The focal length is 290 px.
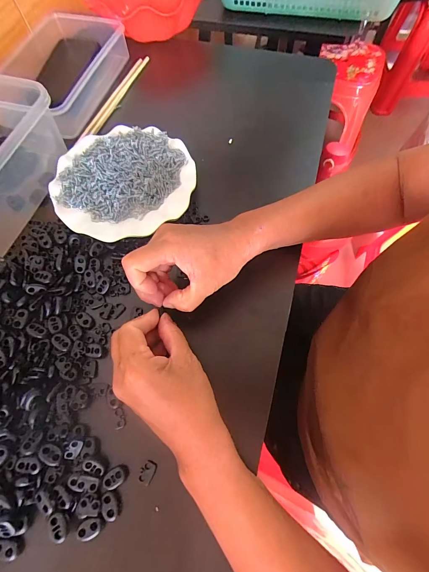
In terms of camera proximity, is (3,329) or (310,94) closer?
(3,329)

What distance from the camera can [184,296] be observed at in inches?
10.75

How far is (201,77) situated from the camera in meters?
0.56

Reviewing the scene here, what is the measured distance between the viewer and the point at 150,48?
0.54m

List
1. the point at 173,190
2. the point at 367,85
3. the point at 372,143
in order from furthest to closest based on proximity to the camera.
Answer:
the point at 372,143
the point at 367,85
the point at 173,190

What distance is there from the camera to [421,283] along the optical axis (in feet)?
0.79

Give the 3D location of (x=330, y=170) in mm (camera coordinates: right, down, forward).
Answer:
(275, -273, 683)

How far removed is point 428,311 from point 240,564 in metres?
0.23

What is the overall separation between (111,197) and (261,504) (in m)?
0.36

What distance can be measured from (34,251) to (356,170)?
0.38 meters

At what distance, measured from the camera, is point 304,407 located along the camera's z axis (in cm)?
37.4

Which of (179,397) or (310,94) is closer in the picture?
(179,397)

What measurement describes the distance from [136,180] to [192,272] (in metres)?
0.19

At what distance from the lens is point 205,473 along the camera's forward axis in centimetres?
21.7

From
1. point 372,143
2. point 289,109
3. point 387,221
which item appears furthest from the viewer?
point 372,143

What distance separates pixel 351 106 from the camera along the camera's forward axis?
3.426ft

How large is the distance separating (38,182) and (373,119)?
172.6cm

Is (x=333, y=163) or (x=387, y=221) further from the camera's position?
(x=333, y=163)

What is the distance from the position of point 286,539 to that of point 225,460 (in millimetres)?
65

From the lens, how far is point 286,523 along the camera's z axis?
8.58 inches

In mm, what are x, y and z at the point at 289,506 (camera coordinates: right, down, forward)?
(129, 377, 494)

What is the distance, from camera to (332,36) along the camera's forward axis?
54.8cm

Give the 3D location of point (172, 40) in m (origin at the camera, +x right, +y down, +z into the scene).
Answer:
(-0.079, -0.459, 0.541)
